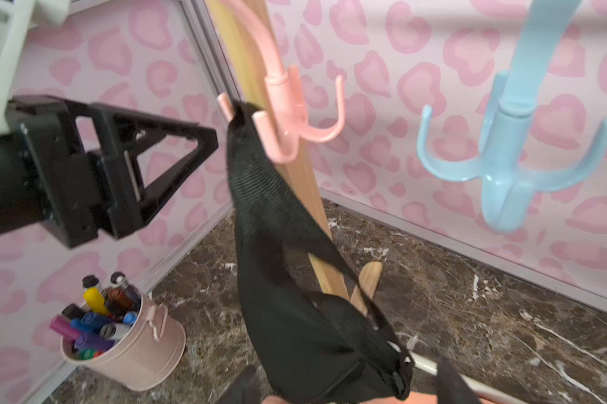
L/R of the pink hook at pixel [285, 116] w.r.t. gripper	left
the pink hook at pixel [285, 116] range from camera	16 centimeters
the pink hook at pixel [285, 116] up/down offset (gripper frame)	up: 5 centimeters
